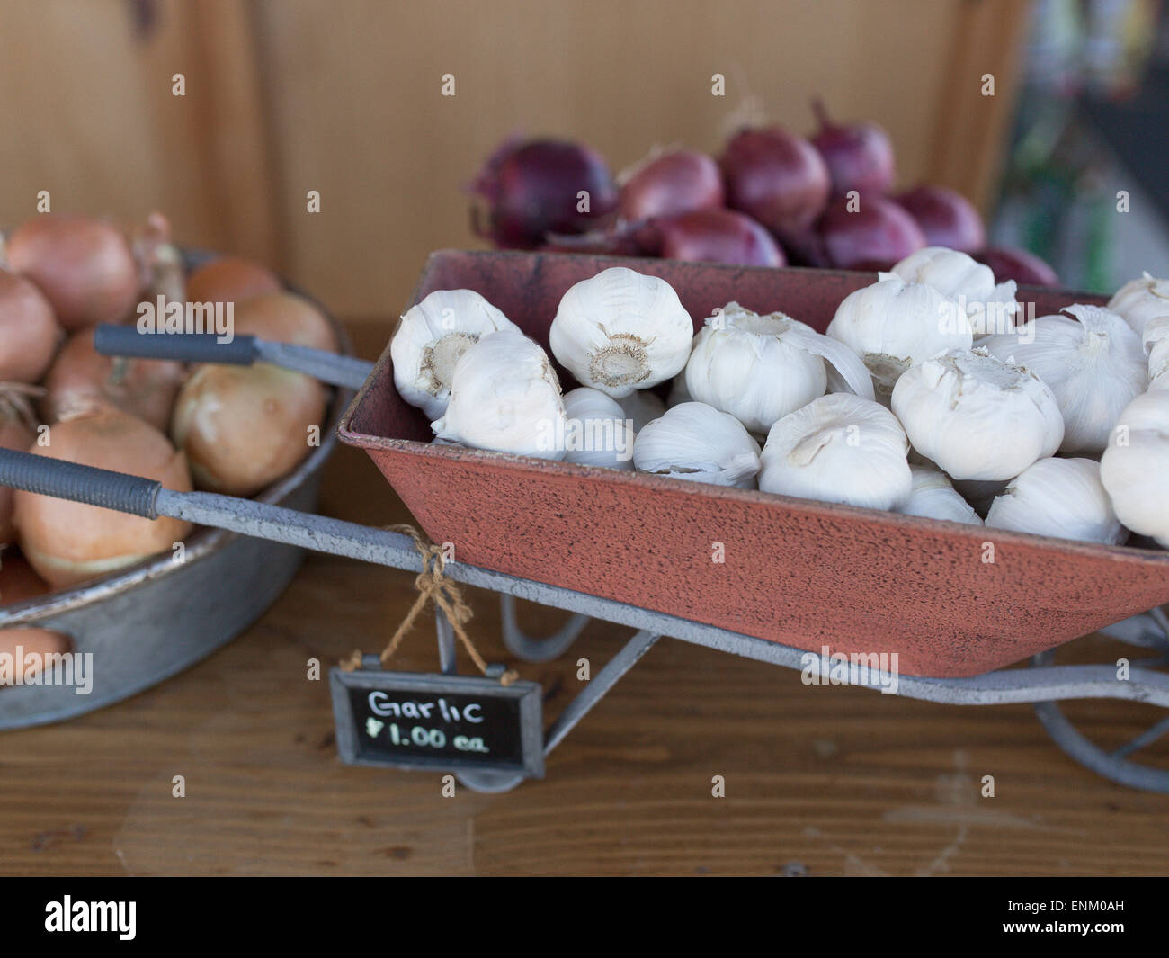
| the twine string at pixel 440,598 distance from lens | 50 centimetres |
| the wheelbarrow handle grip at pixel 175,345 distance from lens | 55 centimetres |
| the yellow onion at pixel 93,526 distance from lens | 55 centimetres |
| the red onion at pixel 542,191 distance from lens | 77 centimetres |
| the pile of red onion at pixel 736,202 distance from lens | 74 centimetres |
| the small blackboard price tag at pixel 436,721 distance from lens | 52 centimetres |
